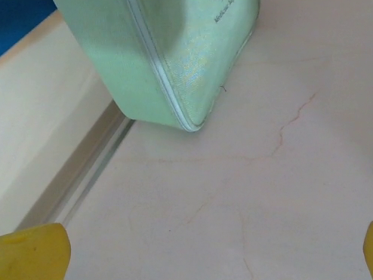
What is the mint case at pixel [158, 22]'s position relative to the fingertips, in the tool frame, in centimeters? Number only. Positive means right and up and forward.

-4.4, 4.5, 17.6

